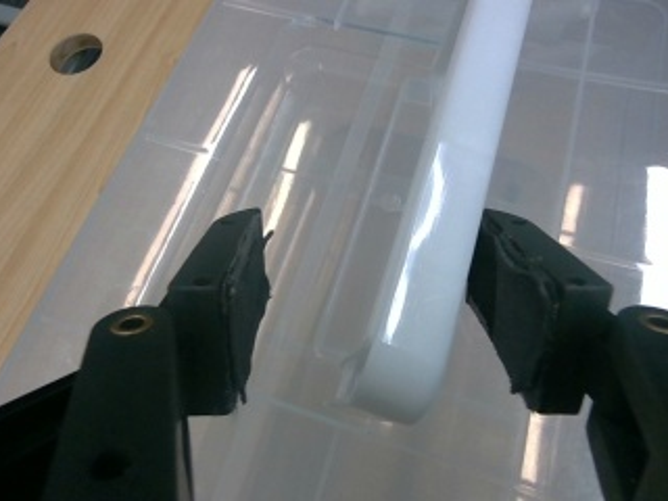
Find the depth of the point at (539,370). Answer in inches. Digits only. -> 3.1
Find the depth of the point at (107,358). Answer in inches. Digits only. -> 2.6
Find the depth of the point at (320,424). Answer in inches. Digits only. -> 10.9
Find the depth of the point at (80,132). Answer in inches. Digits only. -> 14.9
